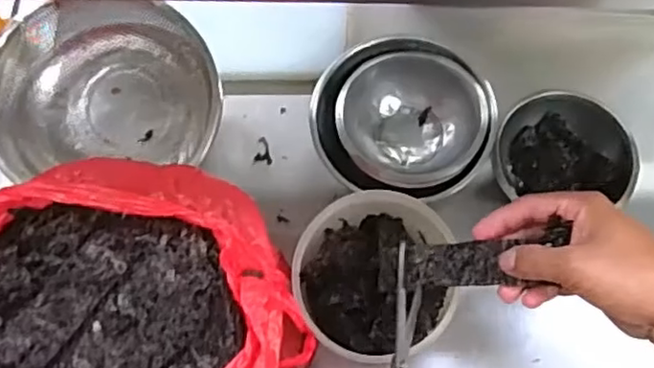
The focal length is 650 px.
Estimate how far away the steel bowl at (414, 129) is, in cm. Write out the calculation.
Edges: (333, 118), (494, 118)
Physical size ≈ 17.6 cm
Apparent size = 494 − 333 = 161 px
Depth = focal length × physical size ÷ apparent size = 650 × 17.6 ÷ 161 = 71.1 cm
